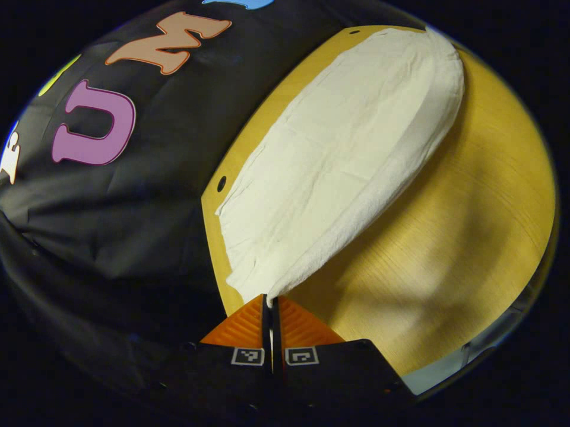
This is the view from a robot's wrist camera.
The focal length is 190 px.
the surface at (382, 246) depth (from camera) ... 16.8 cm.
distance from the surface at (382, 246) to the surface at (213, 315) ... 84.2 cm.
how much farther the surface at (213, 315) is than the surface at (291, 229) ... 44.2 cm.
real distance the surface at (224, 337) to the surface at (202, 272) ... 86.4 cm.
